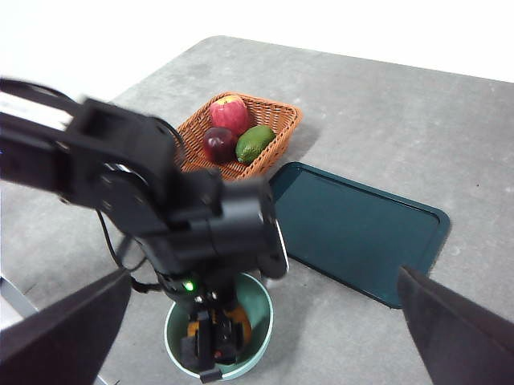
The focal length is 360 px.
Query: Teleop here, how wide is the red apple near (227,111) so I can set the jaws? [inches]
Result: Approximately 2.6 inches.
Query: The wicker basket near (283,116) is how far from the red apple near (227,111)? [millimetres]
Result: Approximately 98 millimetres.
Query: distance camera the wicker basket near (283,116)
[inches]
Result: Approximately 25.2 inches.
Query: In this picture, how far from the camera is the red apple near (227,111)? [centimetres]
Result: Approximately 63.8 centimetres.
